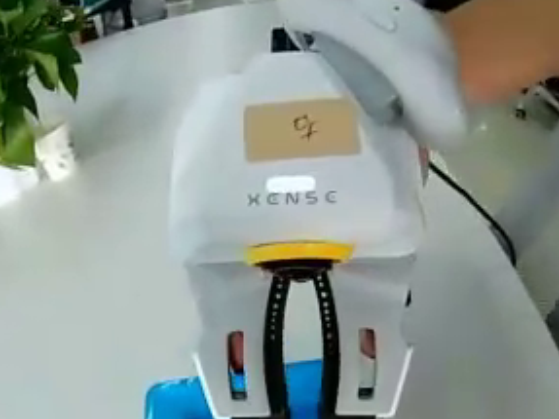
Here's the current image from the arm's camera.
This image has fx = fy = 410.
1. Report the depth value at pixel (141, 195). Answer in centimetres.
Depth: 48.8 centimetres.
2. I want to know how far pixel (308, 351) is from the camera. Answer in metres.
That's 0.293 metres.
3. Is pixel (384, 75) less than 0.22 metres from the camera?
Yes
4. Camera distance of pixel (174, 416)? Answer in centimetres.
It's about 23.5 centimetres away.
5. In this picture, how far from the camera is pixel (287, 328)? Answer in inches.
Its depth is about 12.3 inches.
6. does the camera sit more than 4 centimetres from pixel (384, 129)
Yes
